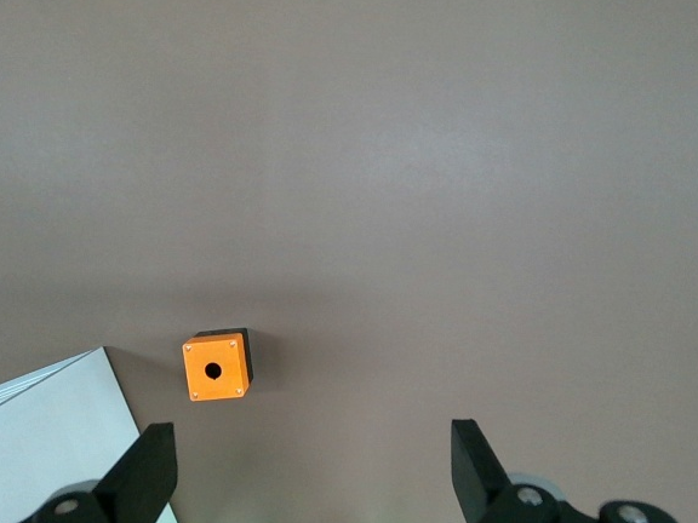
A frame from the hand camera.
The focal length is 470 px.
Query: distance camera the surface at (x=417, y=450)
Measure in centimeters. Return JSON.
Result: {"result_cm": 68.3}
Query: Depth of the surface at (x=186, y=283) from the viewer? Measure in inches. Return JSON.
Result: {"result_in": 26.0}
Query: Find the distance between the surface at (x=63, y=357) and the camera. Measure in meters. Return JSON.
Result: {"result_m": 0.677}
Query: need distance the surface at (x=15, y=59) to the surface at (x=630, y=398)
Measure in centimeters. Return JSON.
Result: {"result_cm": 98.0}
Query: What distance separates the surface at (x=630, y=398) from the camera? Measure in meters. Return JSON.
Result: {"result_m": 0.665}
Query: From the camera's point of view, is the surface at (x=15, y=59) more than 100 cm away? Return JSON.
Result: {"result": false}
